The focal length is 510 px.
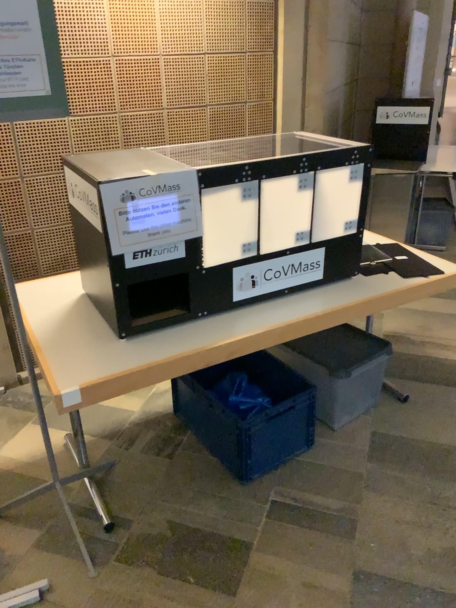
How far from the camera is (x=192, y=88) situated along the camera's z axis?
2.66 meters

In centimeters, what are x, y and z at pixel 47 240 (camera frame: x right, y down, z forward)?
(-90, -29, 254)

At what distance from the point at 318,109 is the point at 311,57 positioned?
31 centimetres

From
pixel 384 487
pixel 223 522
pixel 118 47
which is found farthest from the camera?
pixel 118 47

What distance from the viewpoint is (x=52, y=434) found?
229cm

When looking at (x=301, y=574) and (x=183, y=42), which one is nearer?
(x=301, y=574)

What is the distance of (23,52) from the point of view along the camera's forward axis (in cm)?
132

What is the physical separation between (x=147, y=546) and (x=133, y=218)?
45.4 inches

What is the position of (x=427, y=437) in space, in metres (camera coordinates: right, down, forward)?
(0.89, 0.62, 2.24)

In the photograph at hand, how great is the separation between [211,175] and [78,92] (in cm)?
119

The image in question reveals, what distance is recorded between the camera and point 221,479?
2072 mm

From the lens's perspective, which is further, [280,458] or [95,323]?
[280,458]

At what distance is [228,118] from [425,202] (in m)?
2.40

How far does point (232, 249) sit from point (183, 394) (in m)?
0.90

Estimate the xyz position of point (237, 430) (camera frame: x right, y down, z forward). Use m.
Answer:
(0.04, 0.52, 2.00)

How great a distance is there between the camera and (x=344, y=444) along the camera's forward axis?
7.33ft

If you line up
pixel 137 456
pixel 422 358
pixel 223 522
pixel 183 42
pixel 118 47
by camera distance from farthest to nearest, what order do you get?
pixel 422 358 → pixel 183 42 → pixel 118 47 → pixel 137 456 → pixel 223 522

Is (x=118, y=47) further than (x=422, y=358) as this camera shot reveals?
No

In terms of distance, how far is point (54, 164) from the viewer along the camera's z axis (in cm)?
243

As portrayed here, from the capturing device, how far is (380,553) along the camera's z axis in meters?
1.74

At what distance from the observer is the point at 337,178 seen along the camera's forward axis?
181 cm

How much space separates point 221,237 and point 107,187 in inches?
16.0

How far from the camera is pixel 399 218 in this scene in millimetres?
4074
